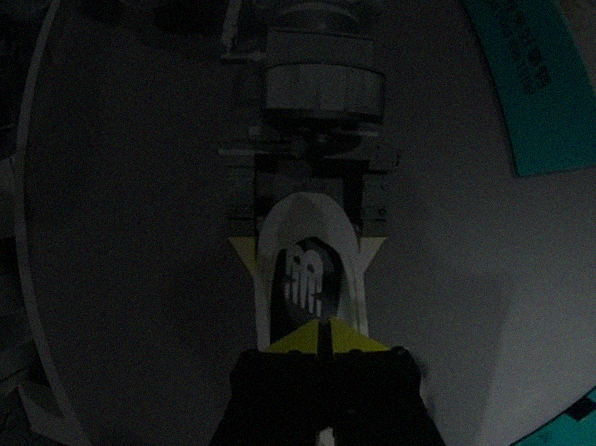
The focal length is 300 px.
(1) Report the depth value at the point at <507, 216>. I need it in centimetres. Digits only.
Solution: 27.6
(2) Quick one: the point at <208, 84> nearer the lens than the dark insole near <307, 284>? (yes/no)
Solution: No.
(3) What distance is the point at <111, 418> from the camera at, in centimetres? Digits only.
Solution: 27.7
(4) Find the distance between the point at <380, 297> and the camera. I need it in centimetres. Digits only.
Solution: 27.5
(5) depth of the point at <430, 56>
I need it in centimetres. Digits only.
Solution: 27.9
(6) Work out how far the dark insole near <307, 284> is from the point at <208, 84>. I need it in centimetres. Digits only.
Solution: 22.1
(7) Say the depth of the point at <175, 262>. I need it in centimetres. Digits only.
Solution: 27.8
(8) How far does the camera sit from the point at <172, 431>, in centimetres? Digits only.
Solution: 27.5
